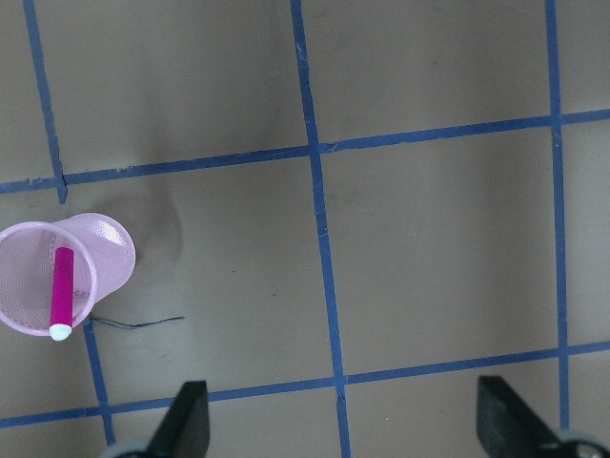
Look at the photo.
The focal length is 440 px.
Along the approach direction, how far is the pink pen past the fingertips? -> 17.0 centimeters in the pointing direction.
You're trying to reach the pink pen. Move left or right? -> The answer is left.
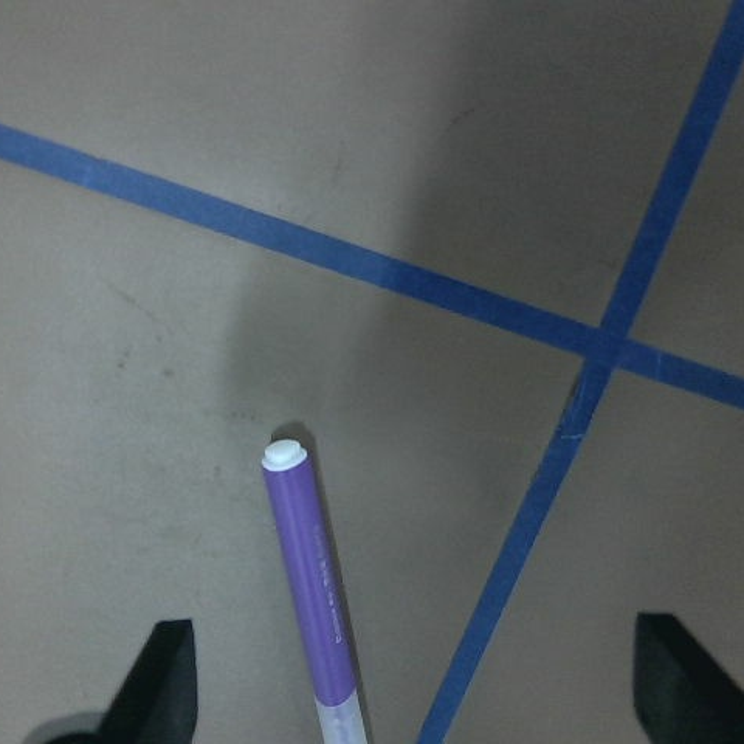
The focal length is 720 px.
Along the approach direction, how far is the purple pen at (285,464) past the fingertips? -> 7.3 centimeters in the pointing direction.
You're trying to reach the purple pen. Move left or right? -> The answer is left.
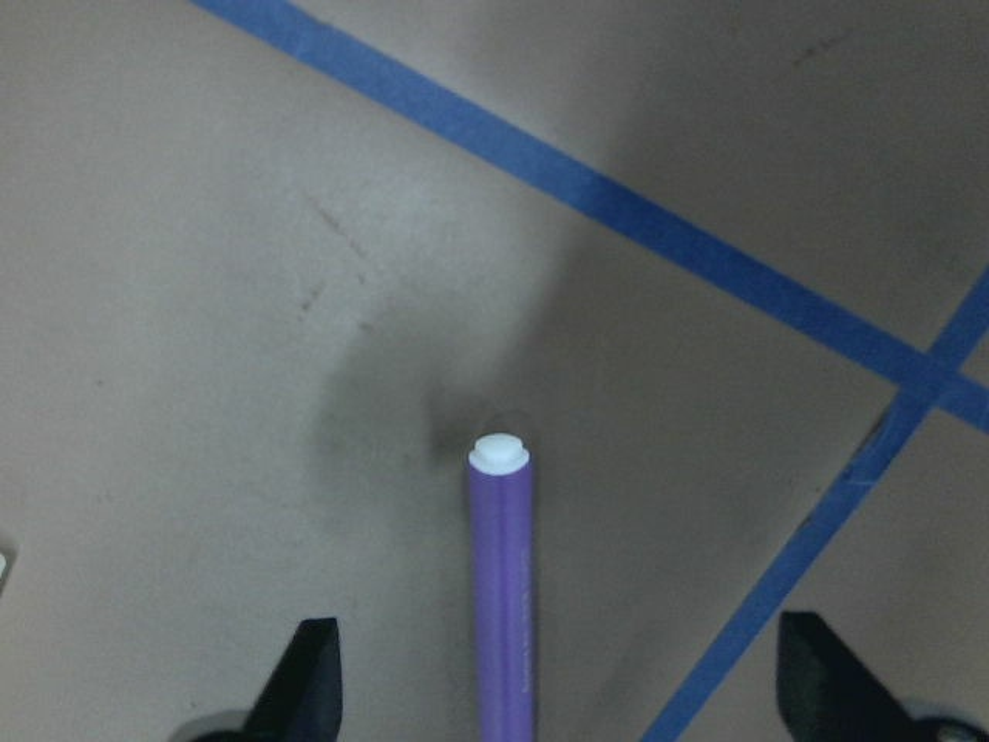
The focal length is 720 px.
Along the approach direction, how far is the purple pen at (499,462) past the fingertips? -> 2.1 centimeters in the pointing direction.
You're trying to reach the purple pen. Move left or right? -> The answer is left.
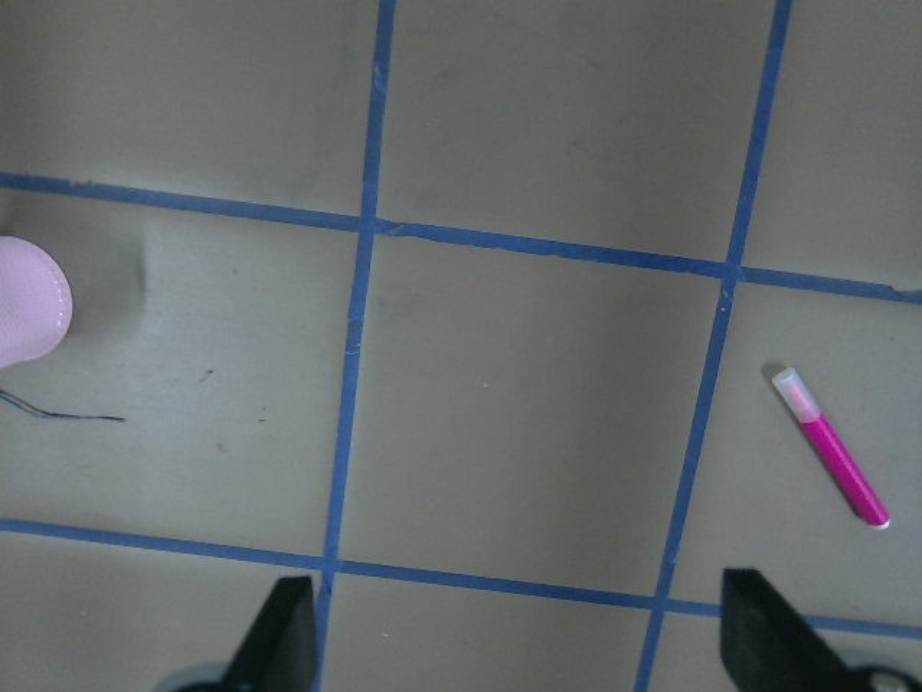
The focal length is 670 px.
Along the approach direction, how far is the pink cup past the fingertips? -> 25.5 centimeters in the pointing direction.
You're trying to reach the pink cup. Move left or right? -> The answer is left.
